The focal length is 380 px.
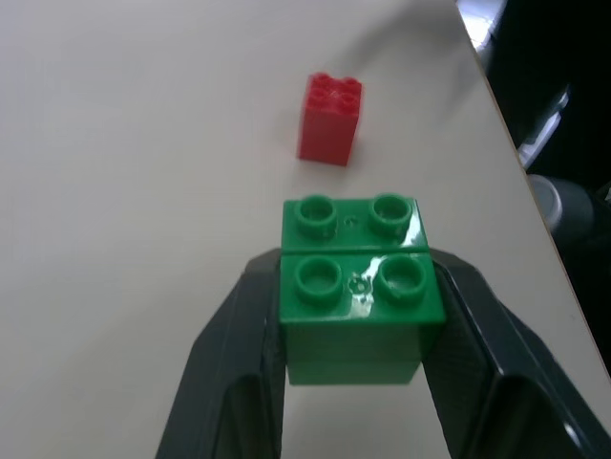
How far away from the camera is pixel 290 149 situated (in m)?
0.23

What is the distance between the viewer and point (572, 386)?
2.38 inches

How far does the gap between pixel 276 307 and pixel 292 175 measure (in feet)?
0.49

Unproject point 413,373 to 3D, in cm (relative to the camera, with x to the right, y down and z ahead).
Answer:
(2.6, 3.4, 9.0)

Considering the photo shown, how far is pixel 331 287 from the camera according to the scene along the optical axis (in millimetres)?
73

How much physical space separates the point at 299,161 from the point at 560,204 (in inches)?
10.49

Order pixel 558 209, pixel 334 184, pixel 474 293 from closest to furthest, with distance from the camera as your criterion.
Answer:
pixel 474 293 < pixel 334 184 < pixel 558 209

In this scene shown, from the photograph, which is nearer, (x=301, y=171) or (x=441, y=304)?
(x=441, y=304)

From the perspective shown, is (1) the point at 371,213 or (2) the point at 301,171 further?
(2) the point at 301,171

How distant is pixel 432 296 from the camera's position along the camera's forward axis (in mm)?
74

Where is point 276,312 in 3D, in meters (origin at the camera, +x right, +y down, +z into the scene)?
(-0.006, 0.016, 0.073)

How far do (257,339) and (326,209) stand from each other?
0.121 feet

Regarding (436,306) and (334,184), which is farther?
(334,184)

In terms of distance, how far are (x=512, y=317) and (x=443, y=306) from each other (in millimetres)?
13

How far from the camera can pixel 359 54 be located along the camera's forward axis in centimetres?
30.1

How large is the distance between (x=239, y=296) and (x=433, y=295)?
3.8cm

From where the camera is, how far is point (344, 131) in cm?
20.6

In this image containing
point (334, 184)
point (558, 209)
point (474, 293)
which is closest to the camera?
point (474, 293)

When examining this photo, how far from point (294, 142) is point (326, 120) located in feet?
0.12

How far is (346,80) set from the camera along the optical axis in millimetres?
212

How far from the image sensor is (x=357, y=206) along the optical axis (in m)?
0.09

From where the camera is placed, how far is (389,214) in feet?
0.29

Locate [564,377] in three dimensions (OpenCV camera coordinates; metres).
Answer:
(0.043, 0.024, 0.061)
